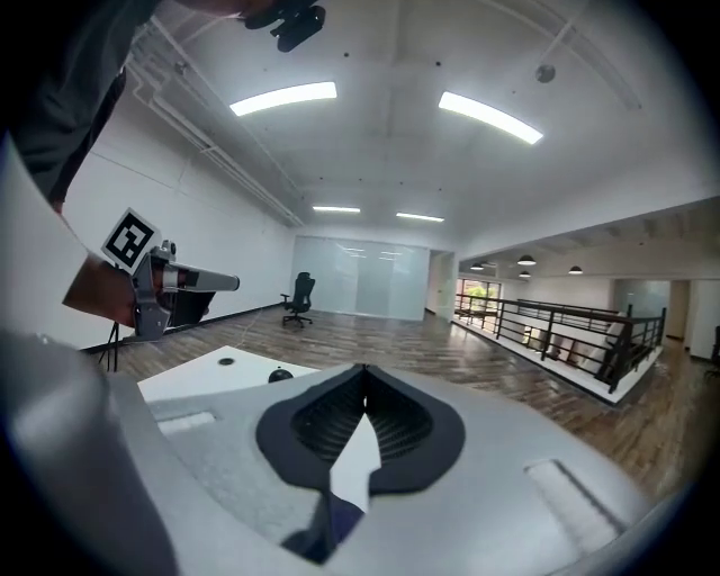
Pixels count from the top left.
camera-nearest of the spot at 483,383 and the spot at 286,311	the spot at 483,383
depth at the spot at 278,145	2.66 m
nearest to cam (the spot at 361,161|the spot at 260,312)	the spot at 361,161
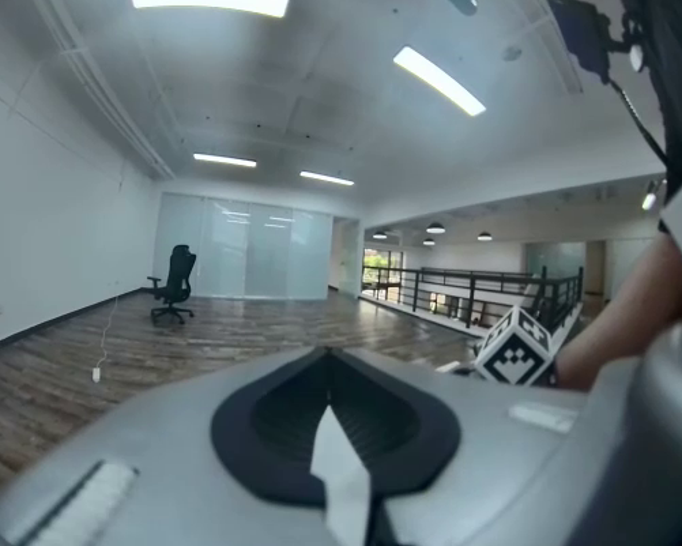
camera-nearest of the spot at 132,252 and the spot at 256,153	the spot at 132,252
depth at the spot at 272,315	3.53 m
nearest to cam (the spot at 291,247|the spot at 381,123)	the spot at 381,123
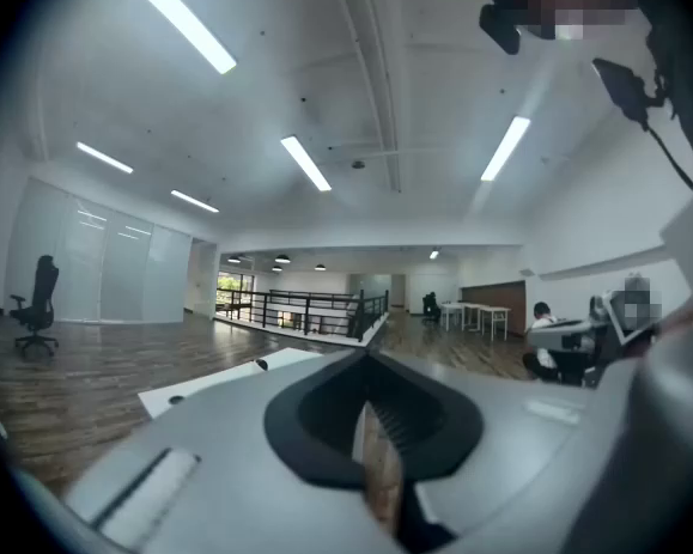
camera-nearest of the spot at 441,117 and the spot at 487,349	the spot at 441,117
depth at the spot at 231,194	4.28 m
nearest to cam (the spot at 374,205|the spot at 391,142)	the spot at 391,142
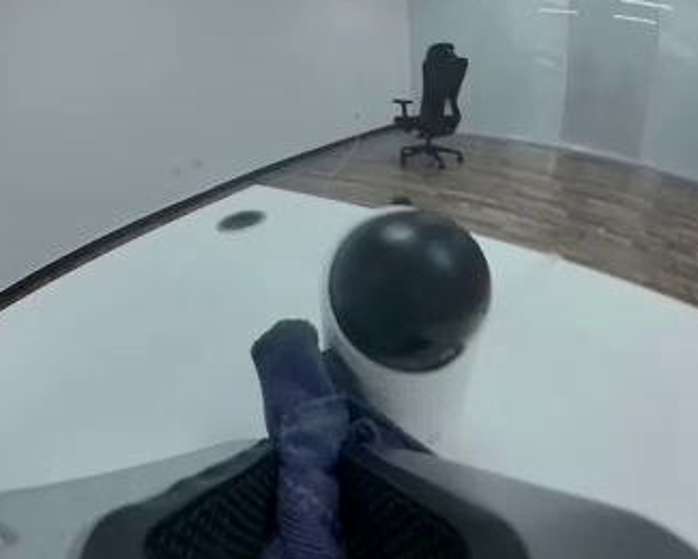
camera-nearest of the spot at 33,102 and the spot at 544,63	the spot at 33,102
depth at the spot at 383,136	4.33 m
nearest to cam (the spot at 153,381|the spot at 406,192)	the spot at 153,381
